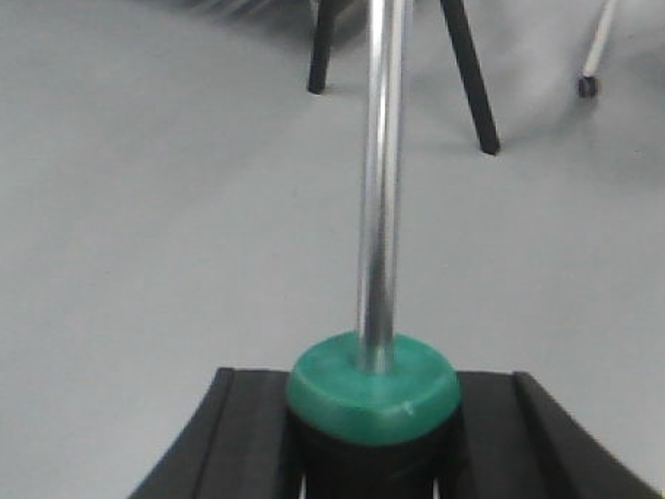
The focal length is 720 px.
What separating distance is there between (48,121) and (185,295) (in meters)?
0.786

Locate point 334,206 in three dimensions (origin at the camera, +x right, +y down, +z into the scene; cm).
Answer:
(0.5, -10.2, 170.5)

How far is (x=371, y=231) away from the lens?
9.6 cm

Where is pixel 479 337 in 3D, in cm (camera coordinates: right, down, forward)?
(28.9, 17.4, 141.6)

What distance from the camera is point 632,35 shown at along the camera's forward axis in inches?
80.05

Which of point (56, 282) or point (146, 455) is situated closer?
point (146, 455)

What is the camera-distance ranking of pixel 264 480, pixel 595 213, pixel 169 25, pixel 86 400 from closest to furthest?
pixel 264 480 < pixel 86 400 < pixel 595 213 < pixel 169 25

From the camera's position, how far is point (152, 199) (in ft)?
5.857

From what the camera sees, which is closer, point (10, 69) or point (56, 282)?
point (56, 282)

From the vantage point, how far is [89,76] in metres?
2.162

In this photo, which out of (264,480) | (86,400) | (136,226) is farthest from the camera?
(136,226)

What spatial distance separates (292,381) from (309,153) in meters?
1.755

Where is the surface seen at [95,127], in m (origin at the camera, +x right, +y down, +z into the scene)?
(-0.637, -0.330, 1.995)

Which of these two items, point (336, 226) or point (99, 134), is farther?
point (99, 134)

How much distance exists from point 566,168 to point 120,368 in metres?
1.095

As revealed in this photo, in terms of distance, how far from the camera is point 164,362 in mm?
1470

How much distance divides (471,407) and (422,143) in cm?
174.6

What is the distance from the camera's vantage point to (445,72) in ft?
6.564

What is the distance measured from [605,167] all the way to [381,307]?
173.5 cm

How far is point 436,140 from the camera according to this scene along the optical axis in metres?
1.810

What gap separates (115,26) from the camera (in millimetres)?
2330

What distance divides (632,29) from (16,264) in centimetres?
175.8

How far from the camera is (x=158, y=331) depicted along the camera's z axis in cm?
152.0
